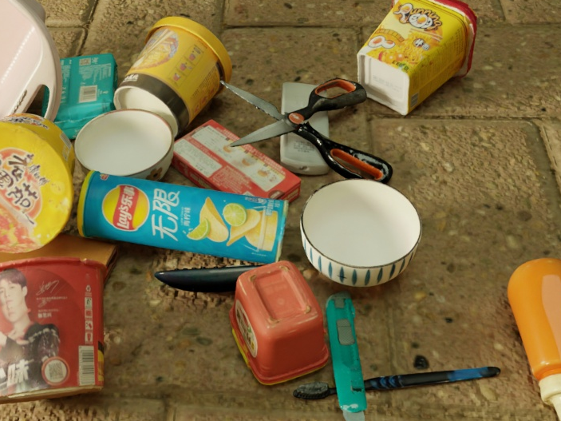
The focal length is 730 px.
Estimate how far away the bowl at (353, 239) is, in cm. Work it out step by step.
Edge pixels: (300, 233), (421, 233)
Physical span across the line of sight ≈ 12.1 cm
Span in pixels = 421 - 300 = 121 px
Depth = focal length · physical span / span in pixels = 730 · 12.1 / 121 = 73.0 cm
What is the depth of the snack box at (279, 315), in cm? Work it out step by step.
Edge pixels: (259, 266), (295, 377)
Physical span across the line of sight ≈ 10.8 cm
Span in pixels = √((295 - 259)² + (377 - 266)²) = 117 px
Depth = focal length · physical span / span in pixels = 730 · 10.8 / 117 = 67.4 cm
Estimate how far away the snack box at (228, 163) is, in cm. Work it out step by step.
Edge pixels: (187, 133), (289, 202)
Physical span across the line of sight ≈ 14.3 cm
Span in pixels = √((289 - 187)² + (202 - 133)²) = 123 px
Depth = focal length · physical span / span in pixels = 730 · 14.3 / 123 = 84.9 cm
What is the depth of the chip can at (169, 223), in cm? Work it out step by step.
Edge pixels: (79, 202), (284, 234)
Physical span across the line of sight ≈ 21.6 cm
Span in pixels = √((284 - 79)² + (234 - 202)²) = 207 px
Depth = focal length · physical span / span in pixels = 730 · 21.6 / 207 = 76.2 cm
